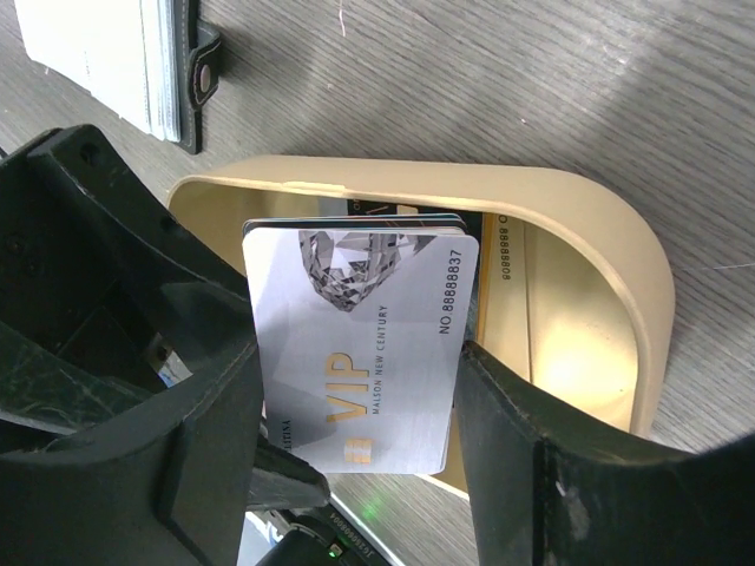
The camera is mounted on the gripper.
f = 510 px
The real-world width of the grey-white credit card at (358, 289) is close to 5.3 centimetres.
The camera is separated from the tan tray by 12.0 centimetres.
